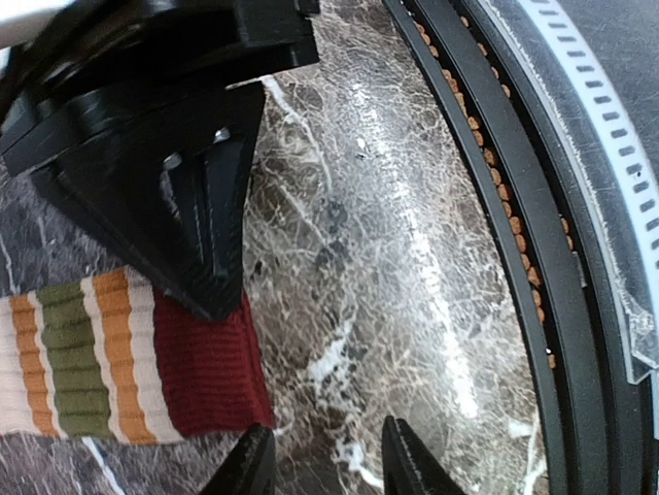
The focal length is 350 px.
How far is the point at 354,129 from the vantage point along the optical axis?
146 millimetres

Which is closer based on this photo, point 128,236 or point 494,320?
point 128,236

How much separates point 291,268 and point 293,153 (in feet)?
0.159

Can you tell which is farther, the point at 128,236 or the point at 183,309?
the point at 183,309

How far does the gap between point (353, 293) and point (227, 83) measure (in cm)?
8.8

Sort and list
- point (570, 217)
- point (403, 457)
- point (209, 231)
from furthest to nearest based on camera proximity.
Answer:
1. point (570, 217)
2. point (209, 231)
3. point (403, 457)

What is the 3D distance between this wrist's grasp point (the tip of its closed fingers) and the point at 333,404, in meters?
0.038

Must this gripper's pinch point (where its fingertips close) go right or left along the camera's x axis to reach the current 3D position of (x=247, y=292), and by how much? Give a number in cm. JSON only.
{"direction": "left", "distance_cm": 3.1}

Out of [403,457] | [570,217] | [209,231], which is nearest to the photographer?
[403,457]

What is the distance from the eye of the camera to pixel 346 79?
150 mm

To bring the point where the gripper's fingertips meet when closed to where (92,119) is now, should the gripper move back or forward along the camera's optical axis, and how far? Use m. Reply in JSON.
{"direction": "back", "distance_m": 0.037}

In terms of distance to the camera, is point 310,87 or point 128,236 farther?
point 310,87

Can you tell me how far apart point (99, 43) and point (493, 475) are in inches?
7.75

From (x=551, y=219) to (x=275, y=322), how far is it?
0.131 m

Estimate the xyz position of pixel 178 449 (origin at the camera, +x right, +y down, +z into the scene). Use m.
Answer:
(-0.061, 0.086, 0.127)

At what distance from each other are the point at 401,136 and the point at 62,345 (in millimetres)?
178

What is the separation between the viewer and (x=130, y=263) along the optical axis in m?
0.098

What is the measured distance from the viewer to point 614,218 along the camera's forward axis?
0.136 meters

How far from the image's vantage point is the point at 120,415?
121 millimetres

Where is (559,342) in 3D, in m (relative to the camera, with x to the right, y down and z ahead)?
(0.109, 0.043, 0.133)

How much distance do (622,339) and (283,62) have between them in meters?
0.193

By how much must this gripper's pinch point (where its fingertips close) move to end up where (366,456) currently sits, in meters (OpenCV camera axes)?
(0.016, 0.030, 0.034)

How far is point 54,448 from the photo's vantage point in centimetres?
12.6

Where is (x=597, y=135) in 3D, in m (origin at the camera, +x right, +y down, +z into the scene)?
(0.149, -0.061, 0.143)

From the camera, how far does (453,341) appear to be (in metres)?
0.133

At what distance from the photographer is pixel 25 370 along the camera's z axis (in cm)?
12.4

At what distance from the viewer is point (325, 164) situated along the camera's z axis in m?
0.144
